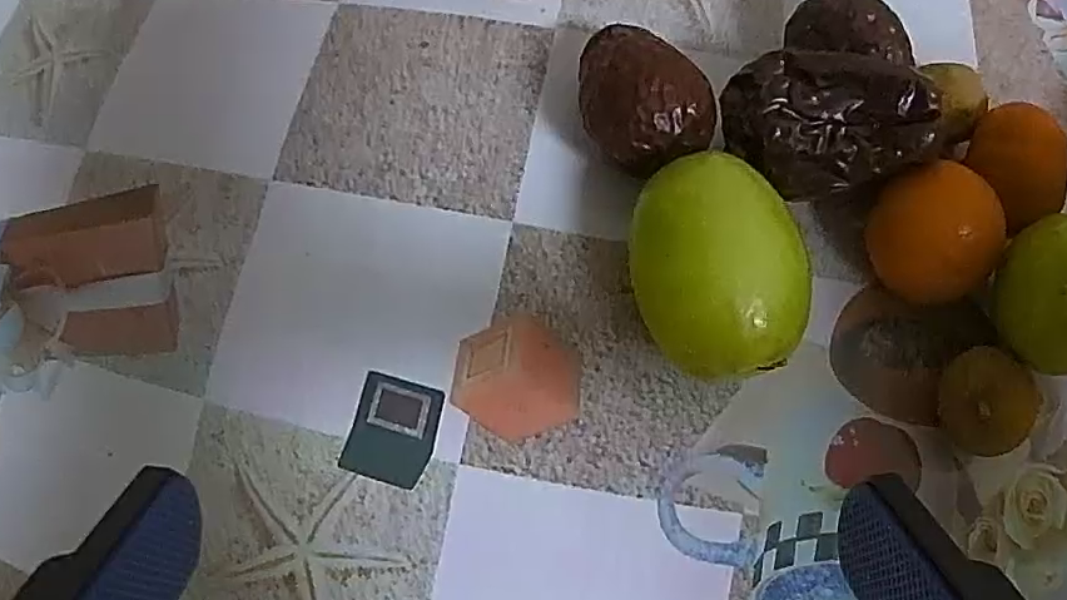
Which way would a fan aimed from the round green apple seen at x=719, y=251 at the orange seen at x=934, y=233 push the air, right or left as seen by the camera?
right
Suppose the orange seen at x=934, y=233 and the round green apple trade spots. Would the orange seen at x=934, y=233 then be the one farther right in the image?
no
Is it false that the tangerine seen at x=1017, y=149 sits right of the photo's centre?
no
If the hand sits mid-frame, which side of it, left or right, has less room to spare because of the tangerine seen at x=1017, y=149?
right
